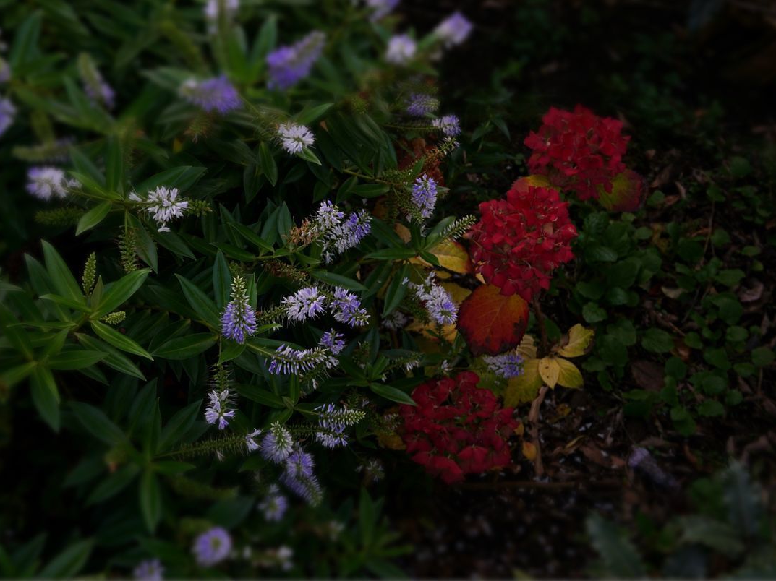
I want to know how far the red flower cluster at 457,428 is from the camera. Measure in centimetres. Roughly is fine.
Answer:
119 centimetres.
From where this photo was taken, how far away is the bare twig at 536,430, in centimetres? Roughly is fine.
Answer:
About 134 centimetres.
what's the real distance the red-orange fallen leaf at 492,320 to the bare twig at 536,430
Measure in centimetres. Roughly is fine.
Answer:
About 19 centimetres apart.
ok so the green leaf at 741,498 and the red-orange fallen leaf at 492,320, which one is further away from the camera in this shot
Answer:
the red-orange fallen leaf
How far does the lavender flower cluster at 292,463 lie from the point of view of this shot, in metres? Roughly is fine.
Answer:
I'd estimate 1.09 metres.
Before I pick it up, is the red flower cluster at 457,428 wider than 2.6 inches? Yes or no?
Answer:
Yes
